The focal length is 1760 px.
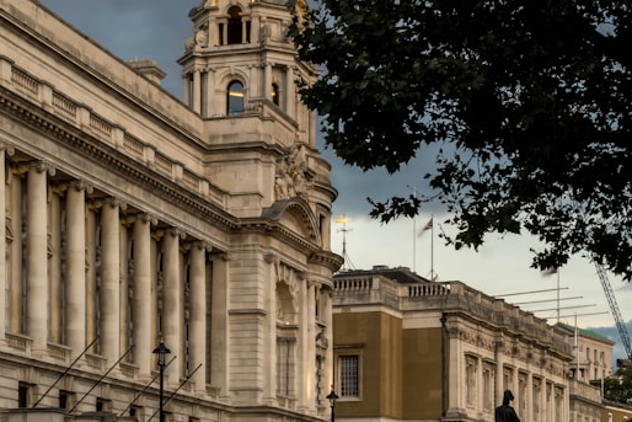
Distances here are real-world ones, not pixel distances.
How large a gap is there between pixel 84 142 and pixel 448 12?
56.2 m

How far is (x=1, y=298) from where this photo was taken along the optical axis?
7030cm

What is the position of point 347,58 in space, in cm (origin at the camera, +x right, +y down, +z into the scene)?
(44, -213, 2453)

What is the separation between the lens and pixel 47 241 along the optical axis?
76.1 meters

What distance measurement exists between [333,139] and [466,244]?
2.34 m

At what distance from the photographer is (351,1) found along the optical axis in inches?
975

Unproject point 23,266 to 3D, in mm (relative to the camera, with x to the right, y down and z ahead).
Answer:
(-12473, 2362, 74758)

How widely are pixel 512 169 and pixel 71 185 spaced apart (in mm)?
56209

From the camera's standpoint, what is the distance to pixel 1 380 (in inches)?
2736

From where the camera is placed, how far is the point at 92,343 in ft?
260

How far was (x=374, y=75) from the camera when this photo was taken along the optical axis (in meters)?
23.1

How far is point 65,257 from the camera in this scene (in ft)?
259

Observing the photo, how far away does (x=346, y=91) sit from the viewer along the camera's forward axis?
23.2 m

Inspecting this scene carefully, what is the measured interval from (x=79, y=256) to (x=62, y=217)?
2.30 meters

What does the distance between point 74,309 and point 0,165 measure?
9.95 meters

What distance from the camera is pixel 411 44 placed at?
23.6m

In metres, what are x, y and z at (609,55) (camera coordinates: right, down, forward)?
(3.85, -2.03, 23.17)

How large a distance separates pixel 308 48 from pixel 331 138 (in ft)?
4.96
